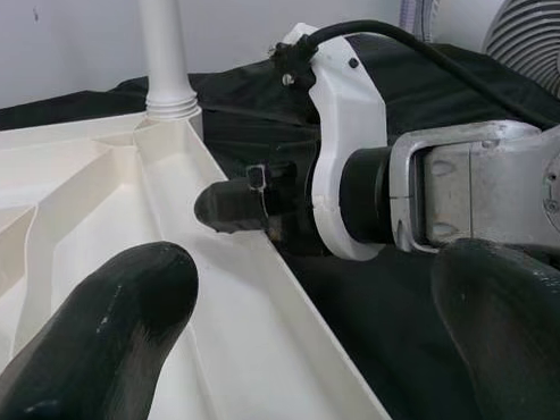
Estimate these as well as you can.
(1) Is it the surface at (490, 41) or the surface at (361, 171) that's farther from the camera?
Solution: The surface at (490, 41).
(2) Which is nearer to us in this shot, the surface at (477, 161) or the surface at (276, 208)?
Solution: The surface at (477, 161).
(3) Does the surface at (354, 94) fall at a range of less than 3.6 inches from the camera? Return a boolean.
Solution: False
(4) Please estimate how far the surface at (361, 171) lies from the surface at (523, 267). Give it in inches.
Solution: 4.8 inches.
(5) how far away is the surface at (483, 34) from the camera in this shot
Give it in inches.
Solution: 25.9 inches.
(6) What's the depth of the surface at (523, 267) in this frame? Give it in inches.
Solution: 3.1 inches.
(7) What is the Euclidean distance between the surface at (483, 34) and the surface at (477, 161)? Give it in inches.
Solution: 22.7 inches.
